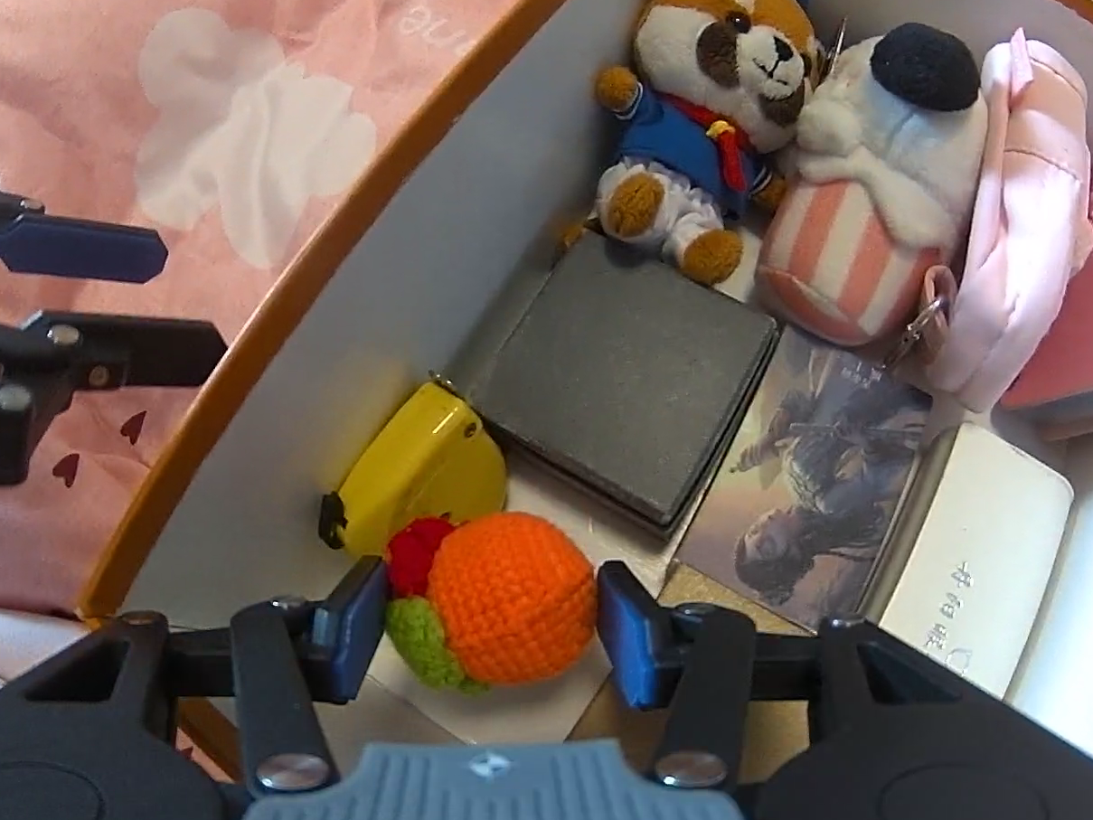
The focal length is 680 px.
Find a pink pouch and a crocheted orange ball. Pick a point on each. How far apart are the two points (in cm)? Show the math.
Pink pouch: pixel (1030, 236), depth ≈ 13.9 cm
Crocheted orange ball: pixel (513, 590), depth ≈ 13.0 cm
Offset across the image ≈ 16.7 cm
Depth offset = 13.9 - 13.0 = 0.9 cm
Total distance = √(offset across the image² + depth offset²) = √(16.7² + 0.9²) = 16.7 cm
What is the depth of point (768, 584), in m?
0.180
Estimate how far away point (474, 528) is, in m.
0.143
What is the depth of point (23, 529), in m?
0.189
